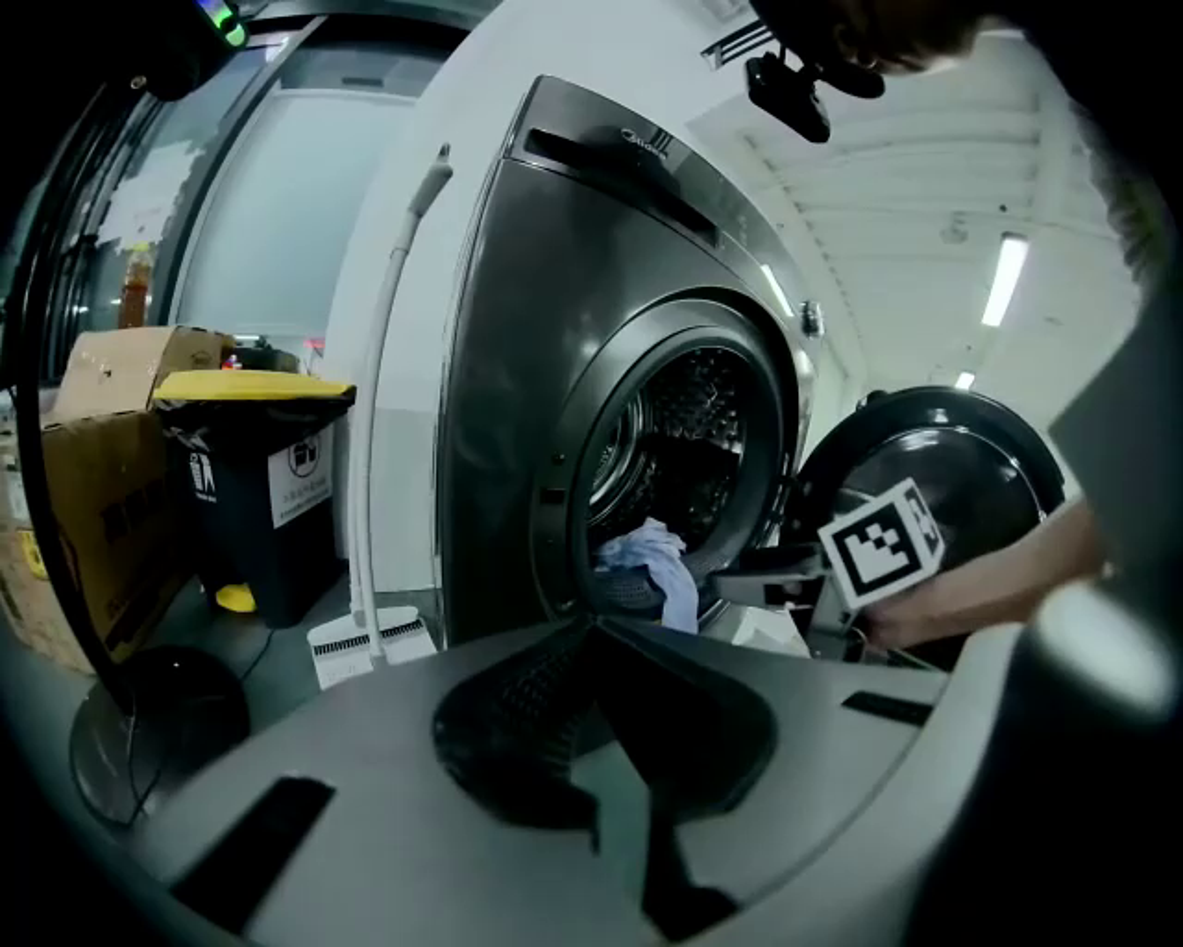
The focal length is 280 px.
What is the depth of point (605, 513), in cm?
83.0
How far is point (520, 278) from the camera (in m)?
0.149
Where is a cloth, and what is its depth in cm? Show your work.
Pixel: (651, 548)
Opposite edges: (618, 536), (698, 602)
Span in the image = √((698 − 618)² + (602 − 536)²) = 104 px
True span ≈ 16.0 cm
Depth = focal length × true span / span in the image = 280 × 16.0 / 104 = 43.1 cm
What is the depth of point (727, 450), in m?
0.545
